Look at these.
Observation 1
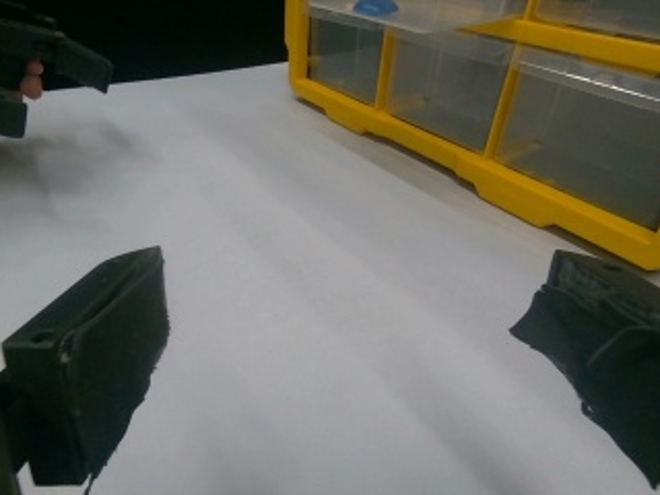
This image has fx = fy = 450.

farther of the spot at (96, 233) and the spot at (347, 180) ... the spot at (347, 180)
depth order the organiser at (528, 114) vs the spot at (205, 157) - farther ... the spot at (205, 157)
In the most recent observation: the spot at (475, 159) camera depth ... 34.2 centimetres
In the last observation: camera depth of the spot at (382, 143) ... 41.8 centimetres
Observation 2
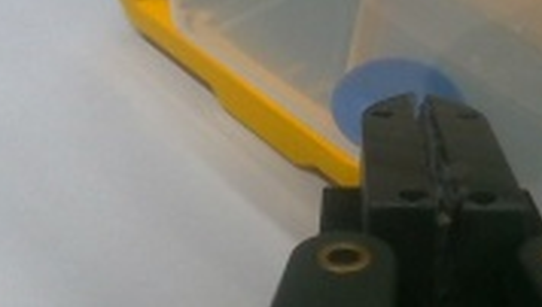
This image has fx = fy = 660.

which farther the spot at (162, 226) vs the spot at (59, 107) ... the spot at (59, 107)
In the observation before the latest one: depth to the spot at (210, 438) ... 17.0 centimetres
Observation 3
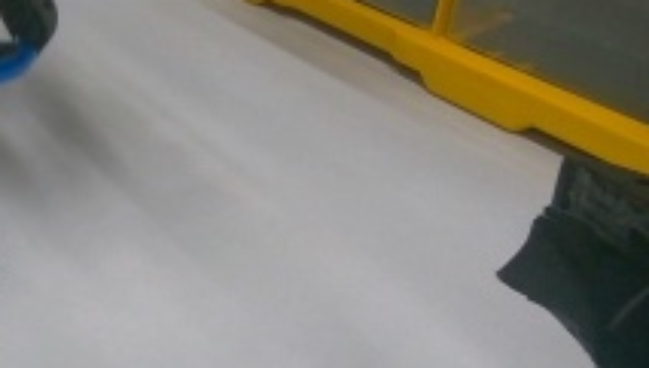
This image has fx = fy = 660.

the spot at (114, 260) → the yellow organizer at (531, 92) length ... 20.4 centimetres
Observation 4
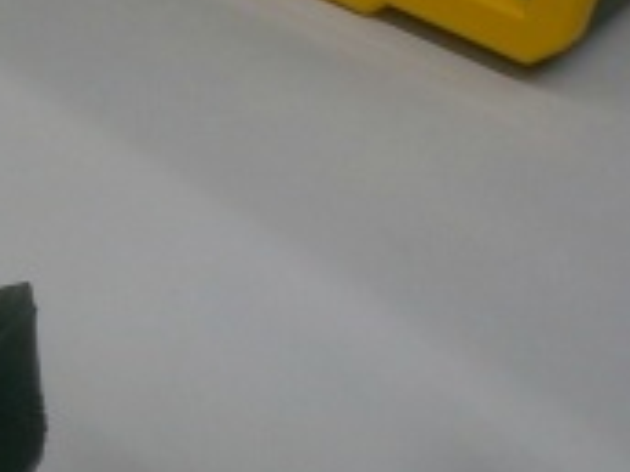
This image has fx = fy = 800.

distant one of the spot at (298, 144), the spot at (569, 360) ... the spot at (298, 144)
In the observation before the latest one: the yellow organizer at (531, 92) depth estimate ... 32.3 centimetres
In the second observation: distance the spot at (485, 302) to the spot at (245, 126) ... 22.2 centimetres
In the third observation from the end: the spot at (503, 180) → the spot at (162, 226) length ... 19.0 centimetres
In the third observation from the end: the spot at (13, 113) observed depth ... 29.6 centimetres
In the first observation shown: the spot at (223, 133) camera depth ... 41.7 centimetres
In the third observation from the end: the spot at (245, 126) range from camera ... 29.9 centimetres
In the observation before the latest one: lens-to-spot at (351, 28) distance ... 39.1 centimetres
